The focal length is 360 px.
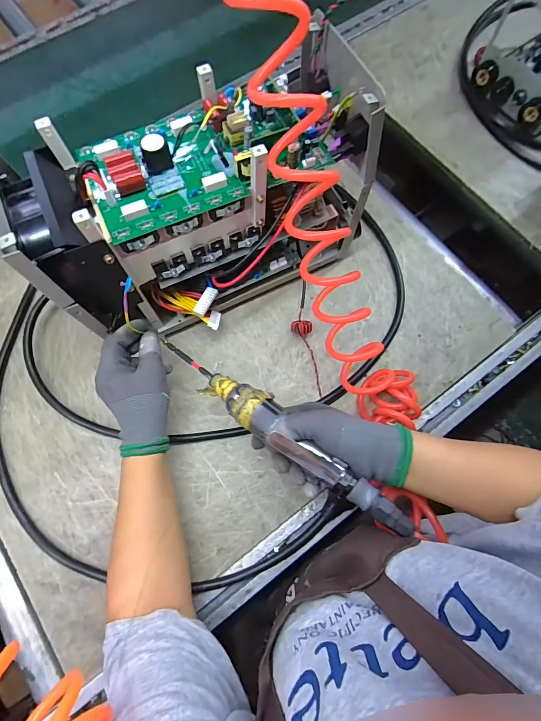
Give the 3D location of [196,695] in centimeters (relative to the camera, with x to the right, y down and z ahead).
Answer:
(-5.6, 25.2, 27.0)

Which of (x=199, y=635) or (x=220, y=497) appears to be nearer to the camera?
(x=199, y=635)

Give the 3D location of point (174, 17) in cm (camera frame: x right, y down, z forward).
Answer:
(-18.6, -66.7, 69.8)

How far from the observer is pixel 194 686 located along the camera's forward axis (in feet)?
0.905

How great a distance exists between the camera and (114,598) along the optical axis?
33.6 cm

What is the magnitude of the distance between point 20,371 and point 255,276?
1.135 feet

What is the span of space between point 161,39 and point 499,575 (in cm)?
93.4

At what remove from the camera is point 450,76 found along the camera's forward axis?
25.63 inches

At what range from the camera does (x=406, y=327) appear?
20.06 inches

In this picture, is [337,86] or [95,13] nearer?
[337,86]

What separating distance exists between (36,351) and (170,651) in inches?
15.86

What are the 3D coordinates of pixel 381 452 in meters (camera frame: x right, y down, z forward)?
(0.103, 0.086, 0.336)

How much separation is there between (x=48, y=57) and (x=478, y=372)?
36.41 inches

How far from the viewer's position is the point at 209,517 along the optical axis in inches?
17.23

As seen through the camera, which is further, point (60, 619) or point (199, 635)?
point (60, 619)

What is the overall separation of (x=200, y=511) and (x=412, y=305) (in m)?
0.398

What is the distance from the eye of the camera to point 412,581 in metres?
0.264

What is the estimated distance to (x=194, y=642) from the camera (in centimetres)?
31.8

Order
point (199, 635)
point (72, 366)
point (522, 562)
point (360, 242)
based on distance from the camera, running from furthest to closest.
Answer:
point (360, 242) > point (72, 366) > point (199, 635) > point (522, 562)

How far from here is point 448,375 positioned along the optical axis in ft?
1.589

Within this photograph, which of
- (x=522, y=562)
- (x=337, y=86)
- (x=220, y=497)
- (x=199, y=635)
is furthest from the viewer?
(x=220, y=497)

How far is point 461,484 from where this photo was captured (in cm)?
34.7

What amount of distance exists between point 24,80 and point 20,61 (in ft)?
0.175
